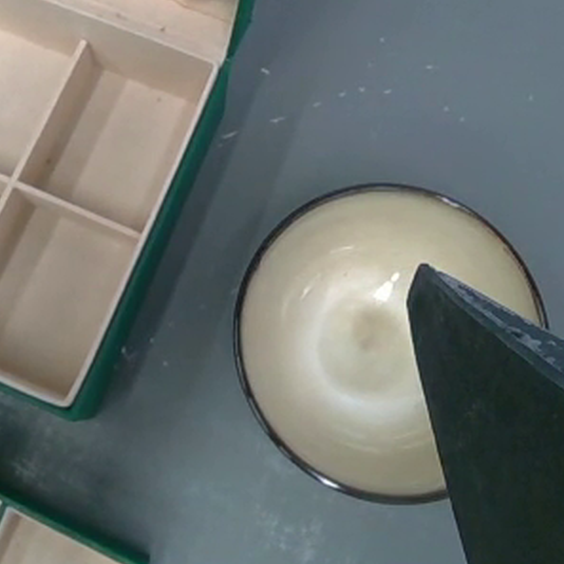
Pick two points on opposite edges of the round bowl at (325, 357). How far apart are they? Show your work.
Real span ≈ 12.9 cm
Edges: (296, 465), (452, 199)
Span in pixels = √((452 − 296)² + (465 − 199)²) = 308 px
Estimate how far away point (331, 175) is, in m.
0.39
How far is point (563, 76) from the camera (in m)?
0.41
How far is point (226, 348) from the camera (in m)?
0.37
